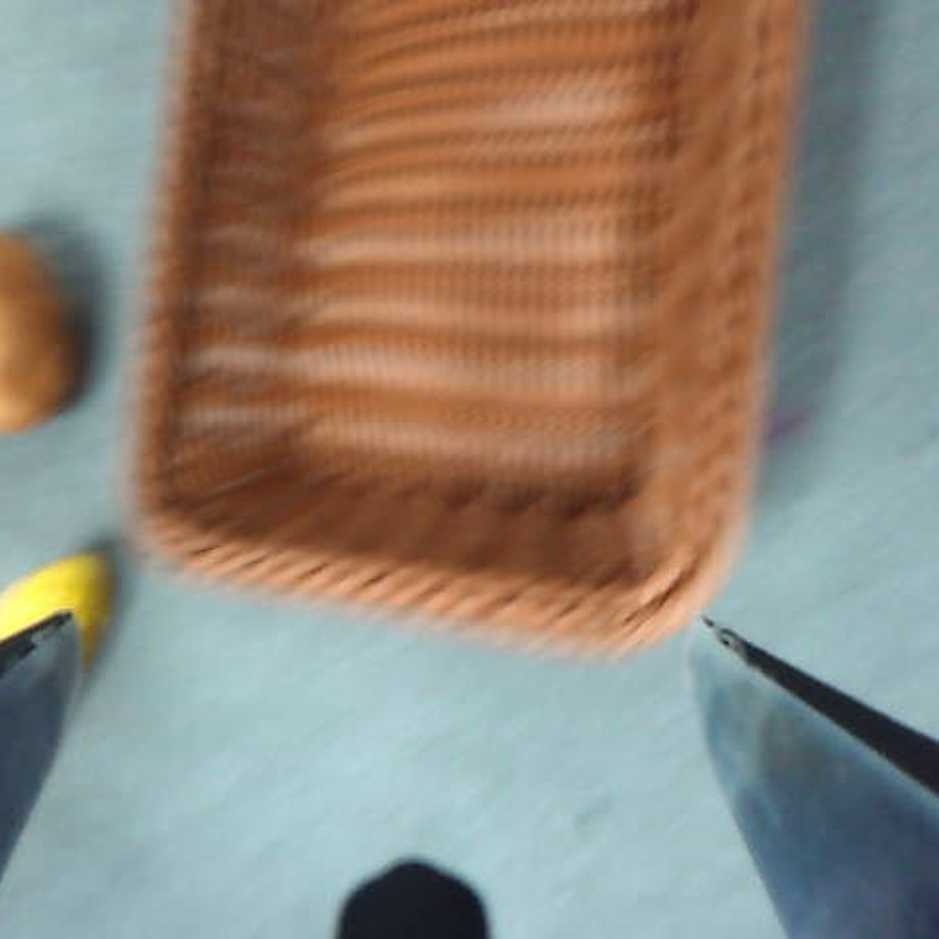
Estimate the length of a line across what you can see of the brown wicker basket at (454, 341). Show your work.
Actual span ≈ 18.5 cm
Edges: (155, 271), (766, 333)
Span in the image = √((766 − 155)² + (333 − 271)²) = 614 px
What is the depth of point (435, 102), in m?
0.31
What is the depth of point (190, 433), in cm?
29.0
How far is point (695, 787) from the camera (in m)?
0.28
